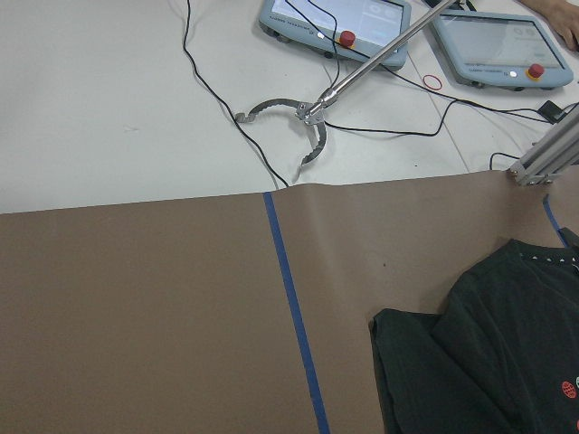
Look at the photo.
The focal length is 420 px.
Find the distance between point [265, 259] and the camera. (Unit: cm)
It's about 47 centimeters away.
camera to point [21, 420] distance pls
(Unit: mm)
351 millimeters or so.
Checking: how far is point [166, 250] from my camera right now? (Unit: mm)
Looks like 451 millimeters.
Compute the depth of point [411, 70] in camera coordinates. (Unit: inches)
Around 34 inches.
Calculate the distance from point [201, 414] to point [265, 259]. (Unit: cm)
My estimate is 17 centimeters.
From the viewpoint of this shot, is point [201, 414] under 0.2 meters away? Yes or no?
no
